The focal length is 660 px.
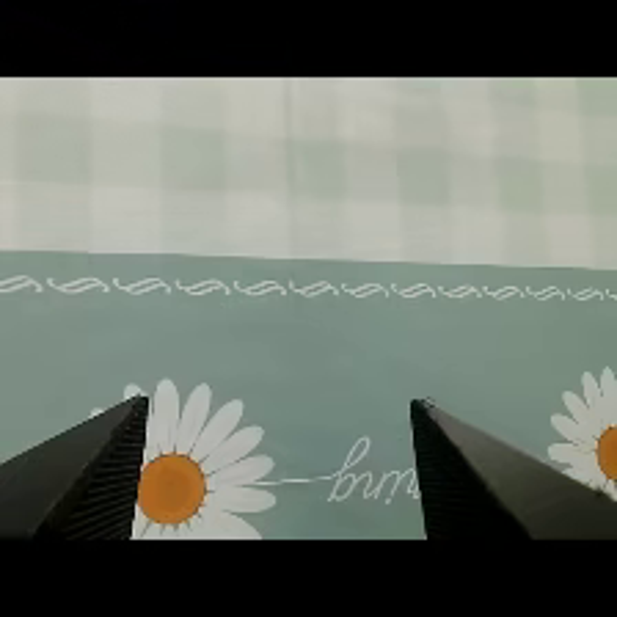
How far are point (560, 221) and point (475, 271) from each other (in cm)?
8.4

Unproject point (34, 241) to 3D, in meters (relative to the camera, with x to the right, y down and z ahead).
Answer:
(-0.136, -0.042, 0.354)

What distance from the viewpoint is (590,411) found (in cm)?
45.9

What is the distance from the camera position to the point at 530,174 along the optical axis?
469 millimetres

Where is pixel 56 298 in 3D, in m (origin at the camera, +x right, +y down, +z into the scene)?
(-0.124, -0.011, 0.354)

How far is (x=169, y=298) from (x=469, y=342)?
197 millimetres

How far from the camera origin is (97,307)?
1.181 feet

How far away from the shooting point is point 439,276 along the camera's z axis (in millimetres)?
433

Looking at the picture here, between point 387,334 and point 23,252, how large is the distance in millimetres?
217

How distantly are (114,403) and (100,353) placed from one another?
2.8 cm

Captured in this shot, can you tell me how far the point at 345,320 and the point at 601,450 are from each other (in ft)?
0.685

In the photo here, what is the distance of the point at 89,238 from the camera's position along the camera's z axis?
36.4 centimetres

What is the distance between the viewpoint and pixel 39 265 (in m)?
0.354

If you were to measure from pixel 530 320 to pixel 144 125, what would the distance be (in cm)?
28.2

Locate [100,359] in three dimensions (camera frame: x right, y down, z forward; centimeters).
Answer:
(-10.1, 2.2, 35.6)

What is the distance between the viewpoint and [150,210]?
0.377 metres

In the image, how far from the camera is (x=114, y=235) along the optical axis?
0.368 metres

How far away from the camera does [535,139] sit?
0.474m
